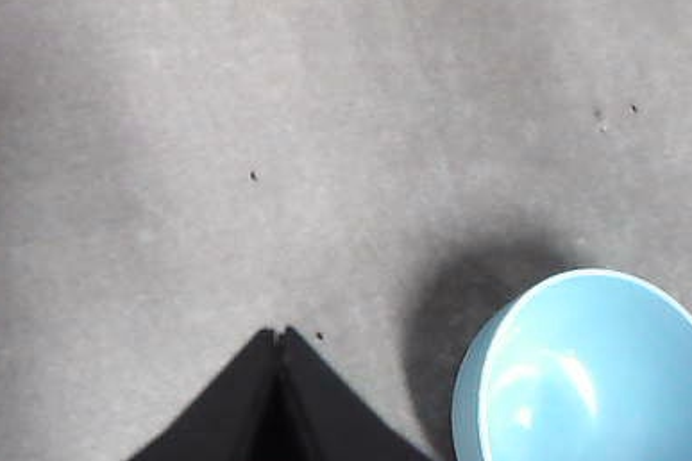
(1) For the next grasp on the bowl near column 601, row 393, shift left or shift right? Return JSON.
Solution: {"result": "right"}
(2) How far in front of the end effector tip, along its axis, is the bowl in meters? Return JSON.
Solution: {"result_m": 0.205}
